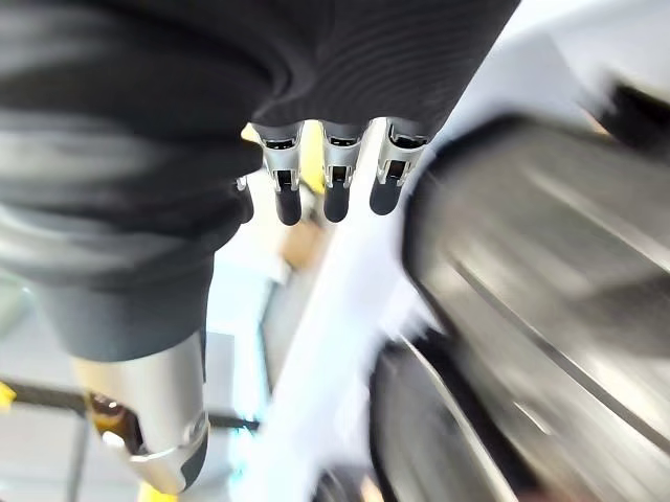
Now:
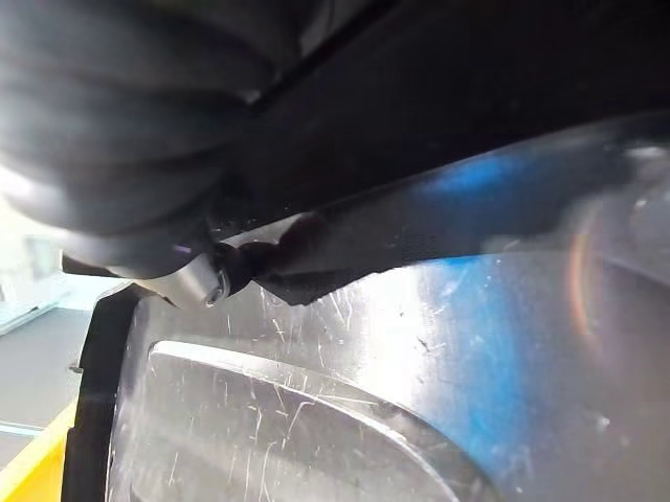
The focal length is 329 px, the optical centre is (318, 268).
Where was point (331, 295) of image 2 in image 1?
out of view
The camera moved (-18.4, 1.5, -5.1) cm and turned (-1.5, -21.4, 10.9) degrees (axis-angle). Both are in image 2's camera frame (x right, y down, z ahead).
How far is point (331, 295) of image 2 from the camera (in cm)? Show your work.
In image 1: out of view, so can't triangulate
Depth ~ 11.1 cm
